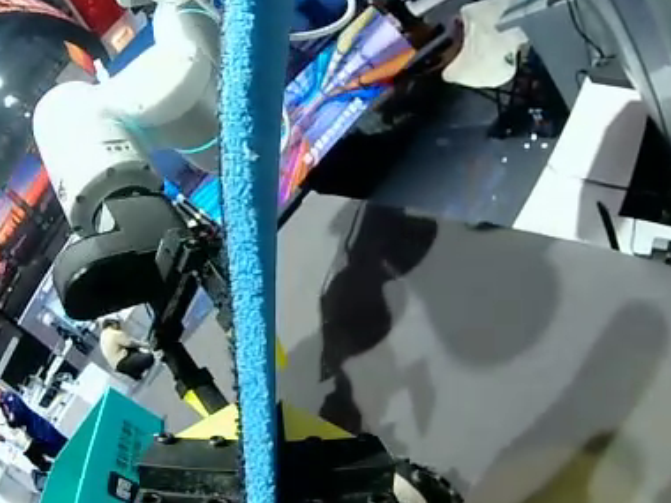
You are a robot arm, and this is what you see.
How far away does the spot at pixel (27, 67) sit from the point where this was shot?
A: 695 cm B: 345 cm
B: 345 cm
How far away does the spot at pixel (477, 191) sit from the point where this was shot?
A: 97 cm B: 319 cm C: 176 cm D: 53 cm
C: 176 cm
How far away does the spot at pixel (562, 89) sit from the point where this was shot?
A: 43 cm B: 21 cm C: 10 cm D: 87 cm
D: 87 cm
How far away does the spot at pixel (521, 295) sit from the point where this was shot?
A: 48 cm B: 74 cm C: 31 cm
C: 31 cm
How far away does the spot at pixel (6, 175) sit from the point where this was shot?
A: 388 cm B: 105 cm C: 55 cm D: 202 cm
A: 388 cm
How far away does the spot at pixel (331, 219) sit from the point where this was shot?
A: 141 cm B: 75 cm
B: 75 cm
Not the pixel distance, the real one: how far is the spot at pixel (57, 272) from the spot at pixel (477, 191)?
A: 704 cm B: 449 cm C: 286 cm D: 182 cm
D: 182 cm
Report the point-to-point distance between the spot at pixel (27, 67) and the spot at pixel (521, 295).
A: 126 cm B: 212 cm C: 604 cm D: 358 cm
C: 604 cm
